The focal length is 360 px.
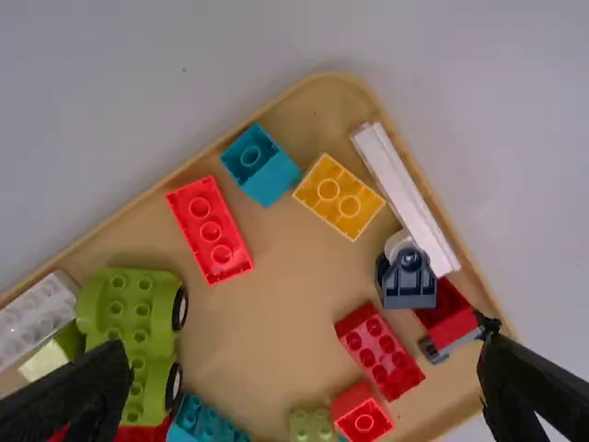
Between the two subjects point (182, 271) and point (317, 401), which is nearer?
point (182, 271)

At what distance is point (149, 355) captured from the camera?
0.218 m

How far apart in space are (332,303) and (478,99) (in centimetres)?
16.9

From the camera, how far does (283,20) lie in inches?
8.65

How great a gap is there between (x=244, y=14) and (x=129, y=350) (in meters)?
0.217

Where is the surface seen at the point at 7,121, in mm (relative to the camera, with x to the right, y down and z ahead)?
(-184, -65, 222)

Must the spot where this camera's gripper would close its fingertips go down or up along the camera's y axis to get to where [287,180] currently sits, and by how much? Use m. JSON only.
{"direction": "up", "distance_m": 0.061}

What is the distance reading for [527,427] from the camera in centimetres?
7.9

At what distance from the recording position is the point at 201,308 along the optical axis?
0.819 ft

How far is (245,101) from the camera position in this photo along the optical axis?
22.7 cm

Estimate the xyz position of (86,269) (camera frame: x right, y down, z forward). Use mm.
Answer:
(-145, 30, 238)

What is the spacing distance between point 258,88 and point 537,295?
251mm

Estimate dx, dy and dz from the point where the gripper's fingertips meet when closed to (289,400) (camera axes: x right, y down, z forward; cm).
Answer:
(-1.0, 9.7, 17.3)

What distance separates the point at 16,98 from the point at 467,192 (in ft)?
0.978

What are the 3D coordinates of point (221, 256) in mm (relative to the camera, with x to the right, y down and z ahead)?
(-52, 21, 232)

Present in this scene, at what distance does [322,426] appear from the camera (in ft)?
0.817

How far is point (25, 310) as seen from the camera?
23.2 centimetres

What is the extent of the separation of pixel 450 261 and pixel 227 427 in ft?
0.633

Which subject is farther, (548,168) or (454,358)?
(454,358)

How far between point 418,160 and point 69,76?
228 millimetres

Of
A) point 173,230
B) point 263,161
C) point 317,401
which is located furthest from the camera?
point 317,401

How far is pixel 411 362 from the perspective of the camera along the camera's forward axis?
24.7 centimetres

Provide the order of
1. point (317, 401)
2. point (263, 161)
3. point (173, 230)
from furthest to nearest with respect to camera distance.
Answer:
point (317, 401)
point (173, 230)
point (263, 161)

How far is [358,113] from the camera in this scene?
0.229m

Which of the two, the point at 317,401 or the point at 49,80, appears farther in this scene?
the point at 317,401

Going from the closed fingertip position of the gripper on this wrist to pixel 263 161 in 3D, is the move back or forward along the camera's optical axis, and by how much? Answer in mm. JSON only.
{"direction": "forward", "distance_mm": 117}

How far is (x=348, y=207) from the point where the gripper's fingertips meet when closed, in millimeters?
135
